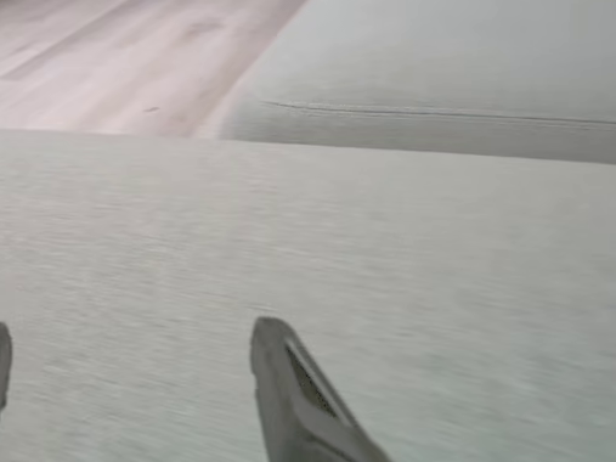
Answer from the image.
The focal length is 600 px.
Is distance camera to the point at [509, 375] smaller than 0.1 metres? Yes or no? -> no
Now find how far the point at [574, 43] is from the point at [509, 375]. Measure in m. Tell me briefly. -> 0.414 metres
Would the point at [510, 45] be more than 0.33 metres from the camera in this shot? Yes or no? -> yes
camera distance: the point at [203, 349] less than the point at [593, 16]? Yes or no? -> yes
